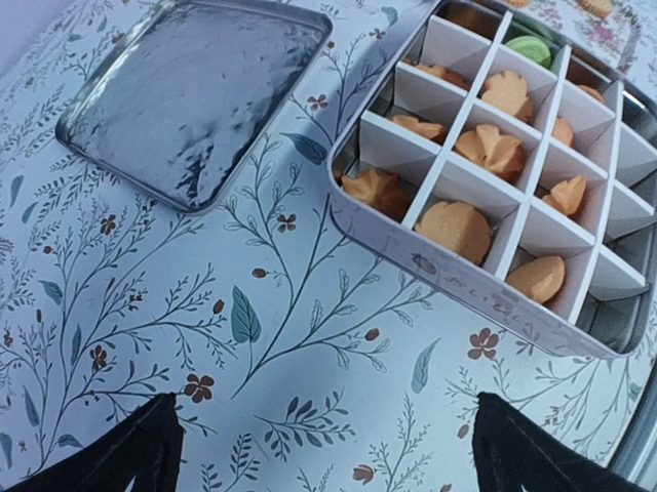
Is the green cookie closer to the right or left edge of the photo?
[A] right
[B] left
A
Would an arrow drawn from the gripper pointing toward the green cookie aim to the right or left?
[A] left
[B] right
B
Would you be wrong to say the divided tin at x=598, y=317 is in neither the centre nor the left of the picture?
[A] yes
[B] no
B
